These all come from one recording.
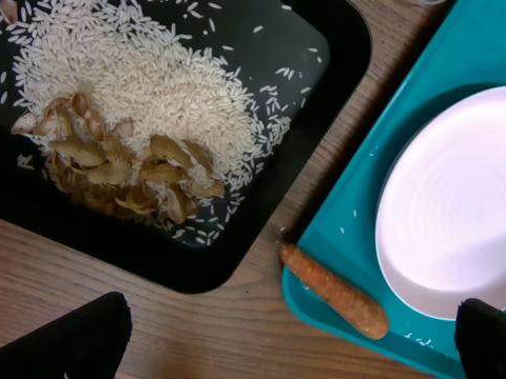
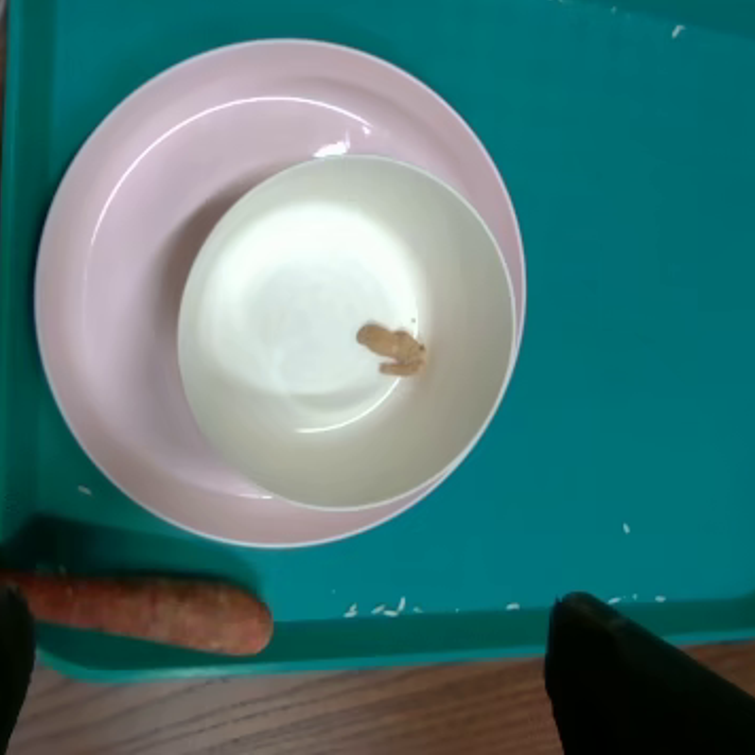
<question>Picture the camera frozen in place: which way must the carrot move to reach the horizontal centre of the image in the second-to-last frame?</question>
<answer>left</answer>
